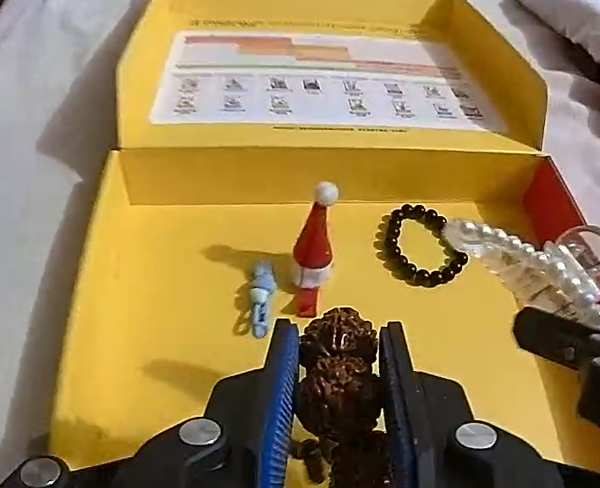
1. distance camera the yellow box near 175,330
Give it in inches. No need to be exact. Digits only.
13
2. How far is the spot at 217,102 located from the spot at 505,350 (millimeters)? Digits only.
274
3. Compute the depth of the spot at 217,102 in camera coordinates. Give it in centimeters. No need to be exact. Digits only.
39
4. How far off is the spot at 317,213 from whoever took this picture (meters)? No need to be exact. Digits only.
0.31
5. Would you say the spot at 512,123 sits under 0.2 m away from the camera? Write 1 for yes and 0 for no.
0
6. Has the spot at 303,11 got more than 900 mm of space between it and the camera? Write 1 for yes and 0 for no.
0
